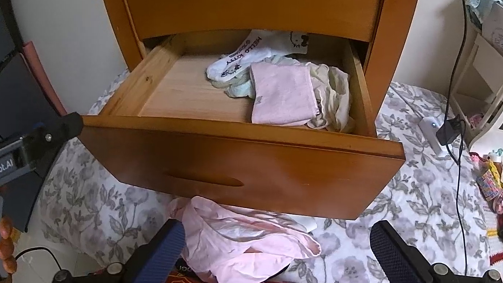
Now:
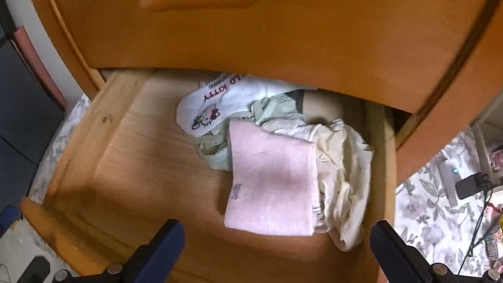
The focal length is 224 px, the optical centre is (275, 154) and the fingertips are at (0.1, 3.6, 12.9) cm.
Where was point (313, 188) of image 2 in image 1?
[311, 92]
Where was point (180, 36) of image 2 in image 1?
[222, 8]
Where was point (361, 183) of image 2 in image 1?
[343, 88]
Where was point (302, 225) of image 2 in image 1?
[308, 109]
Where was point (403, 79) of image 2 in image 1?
[353, 19]
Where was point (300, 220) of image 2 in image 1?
[305, 106]
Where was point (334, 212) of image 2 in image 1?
[328, 107]
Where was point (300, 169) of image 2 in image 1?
[301, 80]
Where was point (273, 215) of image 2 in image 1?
[286, 106]
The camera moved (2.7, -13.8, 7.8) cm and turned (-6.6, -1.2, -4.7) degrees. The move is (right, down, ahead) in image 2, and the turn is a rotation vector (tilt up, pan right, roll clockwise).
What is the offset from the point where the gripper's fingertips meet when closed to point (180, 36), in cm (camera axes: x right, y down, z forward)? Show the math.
Match in image 1: (222, 8)
Lens distortion: too large to triangulate
Depth by eye: about 14.9 cm
Right of the camera: about -7.6 cm
Down from the camera: about -9.4 cm
Offset = (right, down, depth) - fingertips = (-7.6, -9.4, 14.9) - (0.1, 3.6, 12.9) = (-7.7, -13.0, 2.0) cm
Between the fingers? no
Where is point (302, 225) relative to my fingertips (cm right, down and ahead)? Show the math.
Match in image 1: (308, 109)
Lens distortion: small
Corrected for the turn = (308, 109) rotated by (6.6, 1.2, 4.7) degrees = (319, 84)
Disparity in y = 84 - 225 = -141 px
Pixels from centre = 84 - 154 = -70 px
Depth = (focal length * move down - pixels from centre * move ahead) / disparity = (224 * (-13.8) - (-70) * 7.8) / (-141) = (-3091.2 - (-546)) / (-141) = -2545.2 / (-141) = 18.1 cm
Right of the camera: about 2.3 cm
Down from the camera: about 5.9 cm
Offset = (right, down, depth) - fingertips = (2.3, 5.9, 18.1) - (0.1, 3.6, 12.9) = (2.2, 2.3, 5.2) cm
Between the fingers? no
